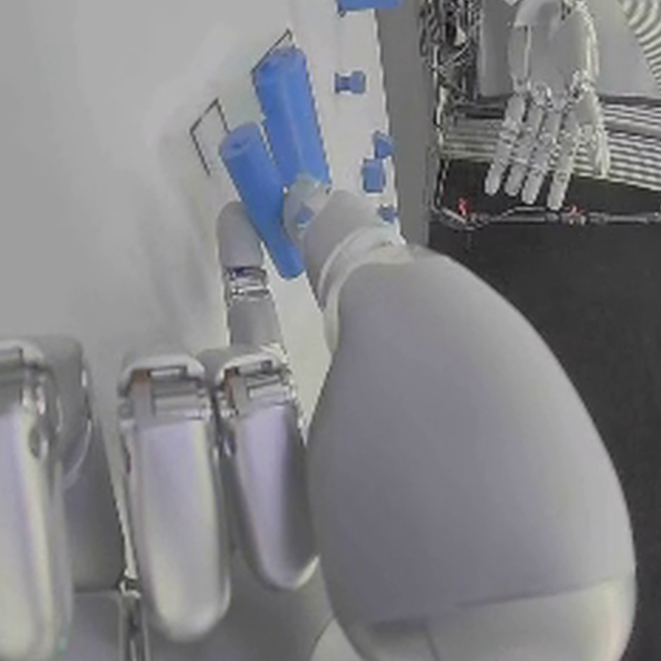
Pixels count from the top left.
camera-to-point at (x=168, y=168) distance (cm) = 13.4
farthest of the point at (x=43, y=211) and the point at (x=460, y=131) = point at (x=460, y=131)
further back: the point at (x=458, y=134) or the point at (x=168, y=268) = point at (x=458, y=134)
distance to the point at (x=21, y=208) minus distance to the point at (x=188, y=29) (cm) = -4.4
